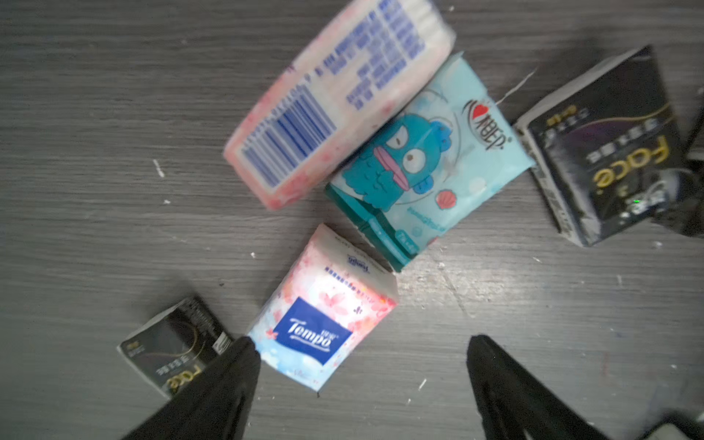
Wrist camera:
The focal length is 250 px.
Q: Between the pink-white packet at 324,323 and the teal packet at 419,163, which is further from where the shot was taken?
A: The pink-white packet, by depth.
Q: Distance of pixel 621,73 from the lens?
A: Its depth is about 9.3 cm.
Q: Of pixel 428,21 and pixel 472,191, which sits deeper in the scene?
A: That's pixel 472,191.
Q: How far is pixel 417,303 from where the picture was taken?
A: 14.8 cm.
